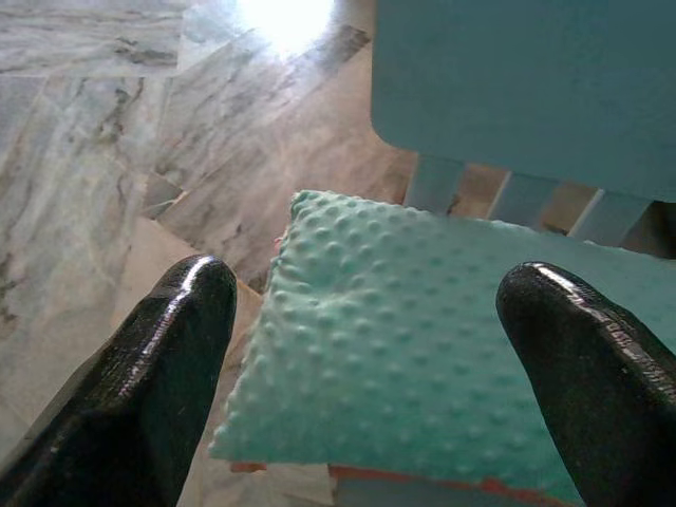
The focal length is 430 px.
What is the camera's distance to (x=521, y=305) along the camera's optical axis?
9.3 centimetres

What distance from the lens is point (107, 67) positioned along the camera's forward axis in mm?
1156

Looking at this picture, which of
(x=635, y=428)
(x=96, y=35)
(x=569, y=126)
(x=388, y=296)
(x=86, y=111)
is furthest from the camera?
(x=96, y=35)

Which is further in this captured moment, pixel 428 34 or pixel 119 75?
pixel 119 75

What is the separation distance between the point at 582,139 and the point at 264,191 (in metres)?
0.711

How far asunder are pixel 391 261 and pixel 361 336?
2.81 inches

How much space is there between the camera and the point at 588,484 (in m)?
0.071

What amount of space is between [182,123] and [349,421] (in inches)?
38.38

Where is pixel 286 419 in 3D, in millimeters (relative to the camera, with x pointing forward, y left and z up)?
(307, 40, -123)

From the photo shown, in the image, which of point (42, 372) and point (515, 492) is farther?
point (42, 372)

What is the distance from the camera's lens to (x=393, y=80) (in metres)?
0.369

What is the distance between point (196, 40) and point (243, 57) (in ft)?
0.518

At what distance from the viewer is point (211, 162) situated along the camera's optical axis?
100.7cm

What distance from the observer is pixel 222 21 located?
1.312m

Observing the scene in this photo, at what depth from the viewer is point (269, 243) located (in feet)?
2.962

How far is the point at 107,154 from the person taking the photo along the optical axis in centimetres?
99.3

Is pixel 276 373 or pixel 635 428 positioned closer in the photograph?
pixel 635 428

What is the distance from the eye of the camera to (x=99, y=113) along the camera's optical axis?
106.3 cm

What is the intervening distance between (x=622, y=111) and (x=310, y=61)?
40.66 inches

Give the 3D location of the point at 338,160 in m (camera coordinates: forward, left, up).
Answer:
(1.044, 0.008, 0.220)

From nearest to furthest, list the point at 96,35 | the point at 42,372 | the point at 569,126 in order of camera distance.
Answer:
the point at 569,126
the point at 42,372
the point at 96,35

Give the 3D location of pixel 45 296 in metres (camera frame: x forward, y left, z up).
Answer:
(0.804, 0.563, -0.089)

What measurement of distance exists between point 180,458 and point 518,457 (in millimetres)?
276
